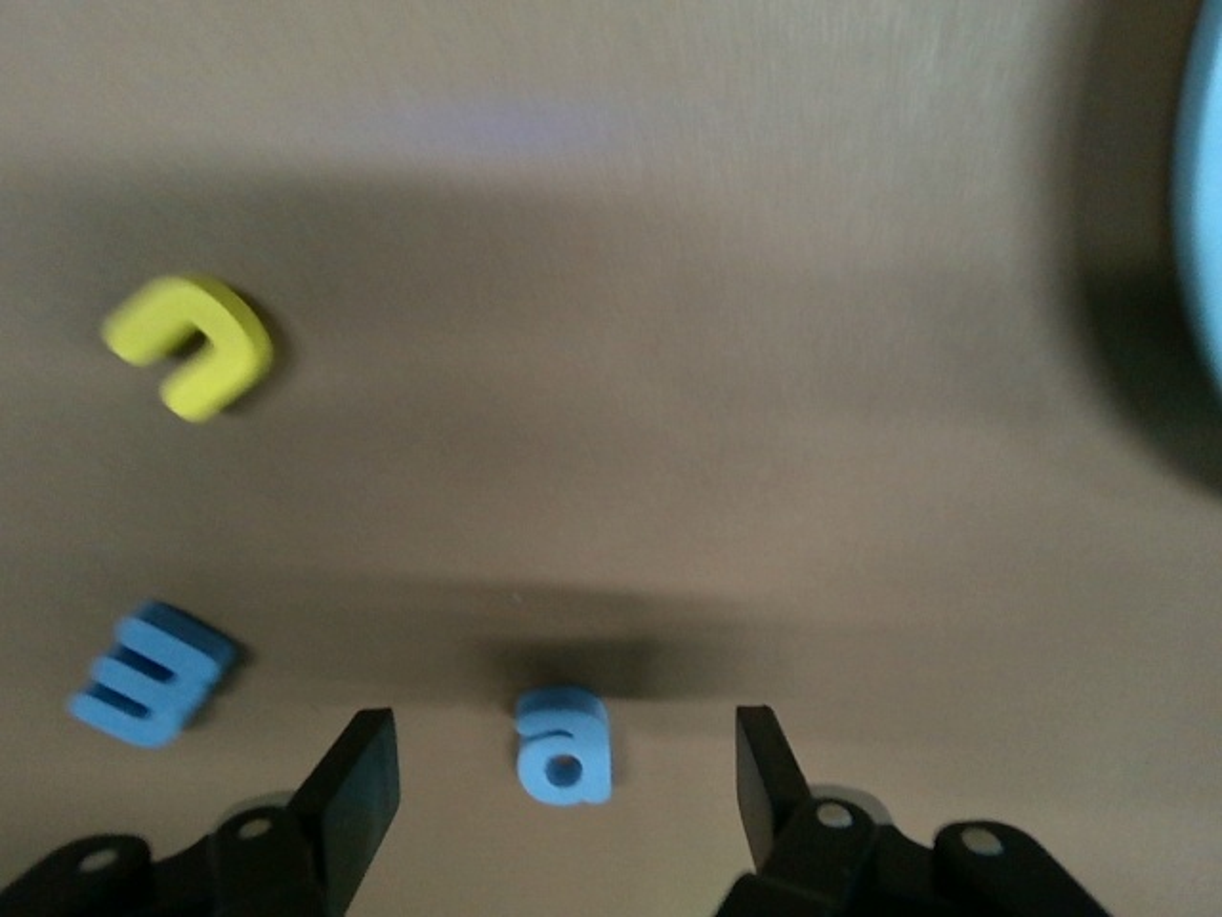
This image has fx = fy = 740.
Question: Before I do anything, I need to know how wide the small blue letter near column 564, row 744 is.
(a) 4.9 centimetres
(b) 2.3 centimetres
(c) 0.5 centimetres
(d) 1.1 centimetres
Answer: (b)

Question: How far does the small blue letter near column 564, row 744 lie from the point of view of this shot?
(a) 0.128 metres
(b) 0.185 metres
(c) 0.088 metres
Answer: (b)

